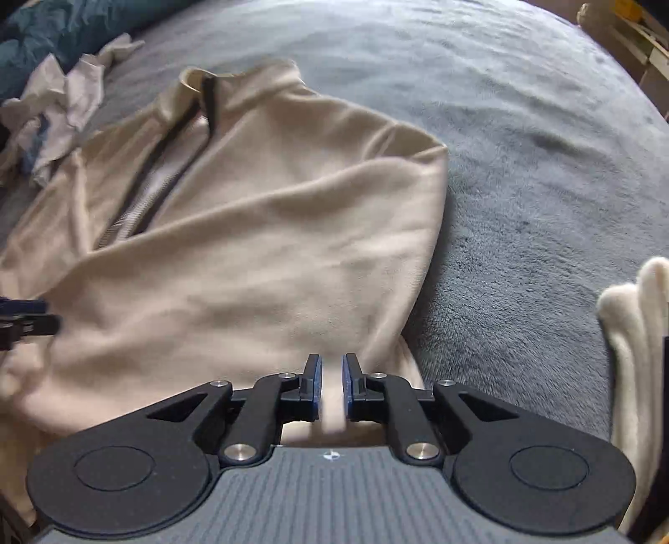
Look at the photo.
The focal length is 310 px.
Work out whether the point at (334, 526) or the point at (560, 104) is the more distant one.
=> the point at (560, 104)
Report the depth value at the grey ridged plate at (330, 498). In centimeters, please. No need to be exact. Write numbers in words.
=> five centimetres
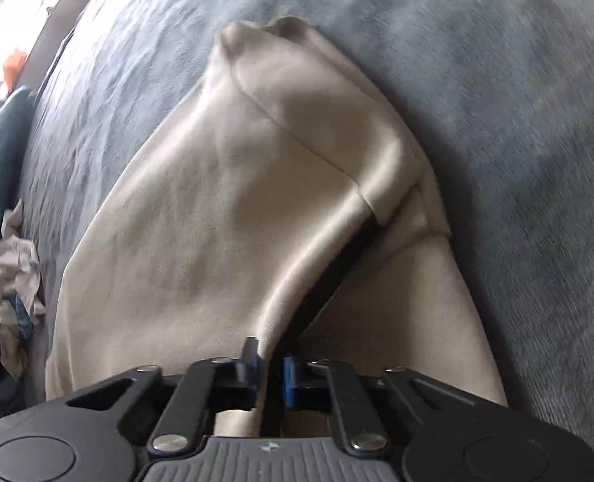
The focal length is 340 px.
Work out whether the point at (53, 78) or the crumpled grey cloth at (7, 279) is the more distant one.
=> the point at (53, 78)
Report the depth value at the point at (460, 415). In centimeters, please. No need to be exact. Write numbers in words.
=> six centimetres
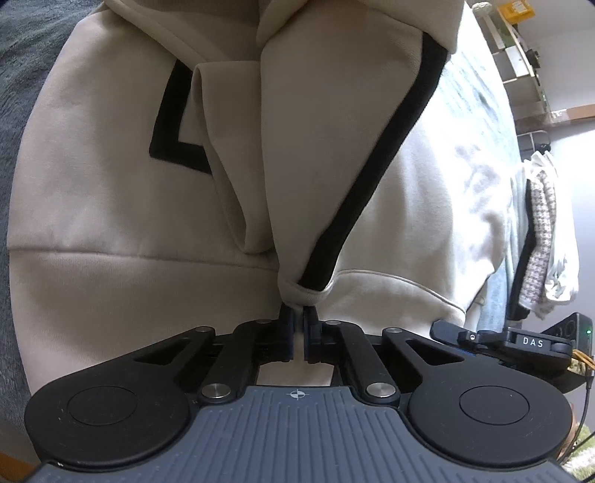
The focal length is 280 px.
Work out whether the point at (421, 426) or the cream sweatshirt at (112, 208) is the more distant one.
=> the cream sweatshirt at (112, 208)
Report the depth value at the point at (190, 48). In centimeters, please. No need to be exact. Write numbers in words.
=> twelve centimetres
